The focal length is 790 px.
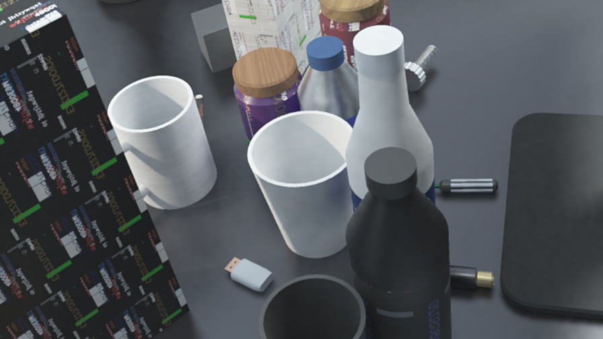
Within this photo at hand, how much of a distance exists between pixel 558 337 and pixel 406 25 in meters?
0.42

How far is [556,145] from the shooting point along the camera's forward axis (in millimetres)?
702

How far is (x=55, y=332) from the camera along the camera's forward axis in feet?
1.84

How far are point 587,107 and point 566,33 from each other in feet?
0.39

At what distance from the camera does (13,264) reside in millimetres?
507

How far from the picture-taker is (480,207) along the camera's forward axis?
2.221 ft

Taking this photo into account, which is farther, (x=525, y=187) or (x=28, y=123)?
(x=525, y=187)

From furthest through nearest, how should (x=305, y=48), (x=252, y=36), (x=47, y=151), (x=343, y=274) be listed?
1. (x=305, y=48)
2. (x=252, y=36)
3. (x=343, y=274)
4. (x=47, y=151)

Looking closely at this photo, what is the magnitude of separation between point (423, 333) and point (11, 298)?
271mm

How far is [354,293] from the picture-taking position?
506 millimetres

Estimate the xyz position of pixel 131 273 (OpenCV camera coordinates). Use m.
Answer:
(-0.124, 0.076, 0.580)

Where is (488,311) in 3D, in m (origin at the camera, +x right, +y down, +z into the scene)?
(0.142, 0.108, 0.602)

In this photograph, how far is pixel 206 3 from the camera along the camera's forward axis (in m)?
0.97

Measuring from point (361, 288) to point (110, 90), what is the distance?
1.565ft

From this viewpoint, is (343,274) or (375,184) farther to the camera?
(343,274)

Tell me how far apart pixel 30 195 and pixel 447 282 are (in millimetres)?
267

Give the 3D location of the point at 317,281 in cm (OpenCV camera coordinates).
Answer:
(1.0, 7.4, 52.1)

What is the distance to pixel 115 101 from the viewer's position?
2.299 feet

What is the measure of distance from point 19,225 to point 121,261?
0.09 meters

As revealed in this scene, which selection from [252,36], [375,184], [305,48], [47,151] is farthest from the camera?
[305,48]

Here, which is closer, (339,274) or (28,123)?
(28,123)

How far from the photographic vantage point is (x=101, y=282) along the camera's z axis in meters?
0.56

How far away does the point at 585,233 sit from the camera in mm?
629
